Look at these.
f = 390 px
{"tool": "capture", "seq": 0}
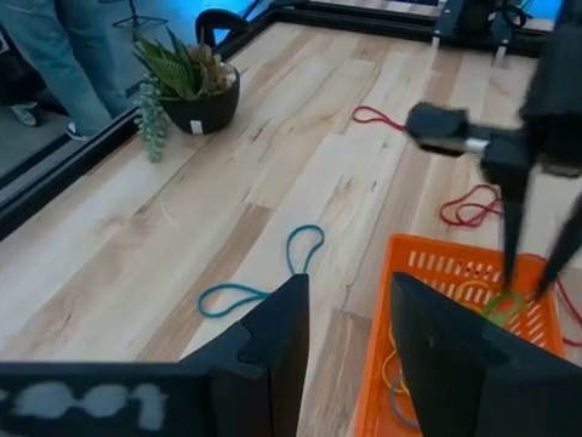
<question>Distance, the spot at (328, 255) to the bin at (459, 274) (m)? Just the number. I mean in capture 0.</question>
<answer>0.114</answer>
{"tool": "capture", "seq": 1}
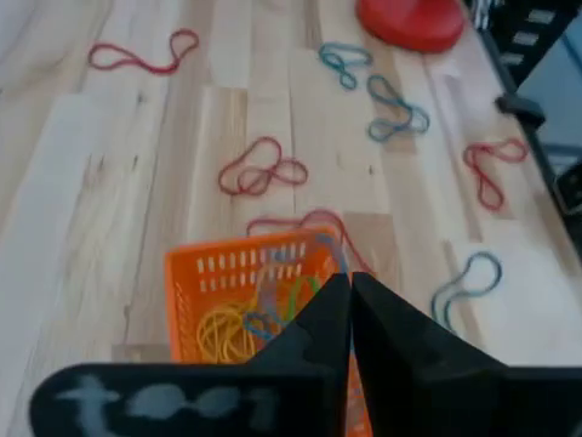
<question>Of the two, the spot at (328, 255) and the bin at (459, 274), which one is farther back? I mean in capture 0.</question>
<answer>spot at (328, 255)</answer>
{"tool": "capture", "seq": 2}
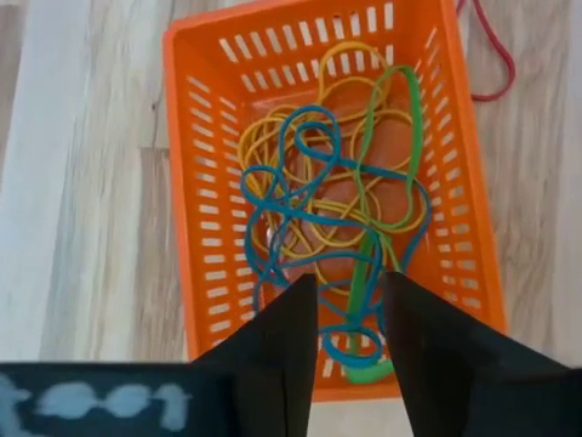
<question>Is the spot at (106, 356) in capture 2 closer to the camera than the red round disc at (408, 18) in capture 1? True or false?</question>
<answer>true</answer>
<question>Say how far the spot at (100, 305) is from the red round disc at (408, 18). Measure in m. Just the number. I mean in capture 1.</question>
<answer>0.476</answer>
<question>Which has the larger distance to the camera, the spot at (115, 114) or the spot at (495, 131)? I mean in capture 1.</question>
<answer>spot at (495, 131)</answer>
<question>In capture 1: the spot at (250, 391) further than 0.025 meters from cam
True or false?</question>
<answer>true</answer>
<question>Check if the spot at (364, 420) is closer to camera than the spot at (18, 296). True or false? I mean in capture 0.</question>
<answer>true</answer>
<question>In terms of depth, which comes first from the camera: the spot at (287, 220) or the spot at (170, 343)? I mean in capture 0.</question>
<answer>spot at (170, 343)</answer>
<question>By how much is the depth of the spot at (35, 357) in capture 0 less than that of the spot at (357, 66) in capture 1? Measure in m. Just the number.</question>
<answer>0.161</answer>
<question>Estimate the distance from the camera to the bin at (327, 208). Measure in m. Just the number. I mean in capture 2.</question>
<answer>0.191</answer>
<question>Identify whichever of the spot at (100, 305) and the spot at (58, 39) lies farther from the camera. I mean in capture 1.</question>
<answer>spot at (58, 39)</answer>
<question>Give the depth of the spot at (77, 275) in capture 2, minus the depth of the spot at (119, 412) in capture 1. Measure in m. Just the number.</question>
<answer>0.195</answer>
